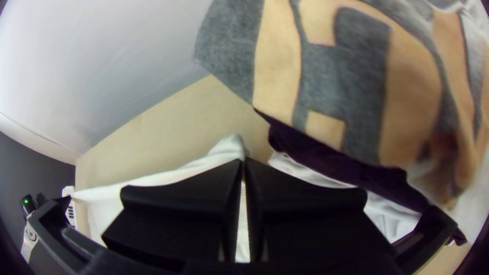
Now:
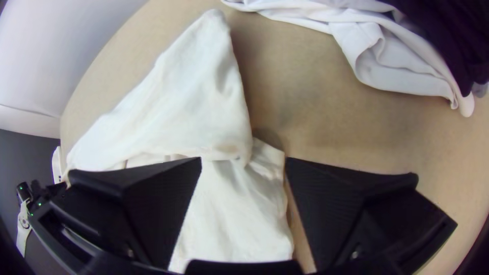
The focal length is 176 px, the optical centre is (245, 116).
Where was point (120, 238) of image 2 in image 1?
on the gripper
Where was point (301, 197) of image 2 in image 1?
on the gripper
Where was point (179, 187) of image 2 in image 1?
on the gripper
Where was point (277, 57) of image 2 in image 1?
hidden
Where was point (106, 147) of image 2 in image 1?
hidden
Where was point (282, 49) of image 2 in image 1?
hidden
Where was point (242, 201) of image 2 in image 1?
out of view
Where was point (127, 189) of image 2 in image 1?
on the gripper
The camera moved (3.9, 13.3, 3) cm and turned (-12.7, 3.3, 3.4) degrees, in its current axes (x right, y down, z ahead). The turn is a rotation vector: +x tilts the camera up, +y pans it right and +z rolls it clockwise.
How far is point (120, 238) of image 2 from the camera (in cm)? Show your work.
Same point in image 1: it moves with the camera, so can't triangulate
Estimated depth ≈ 3.6 cm
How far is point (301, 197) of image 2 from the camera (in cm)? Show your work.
Same point in image 1: it moves with the camera, so can't triangulate
Estimated depth ≈ 8.8 cm
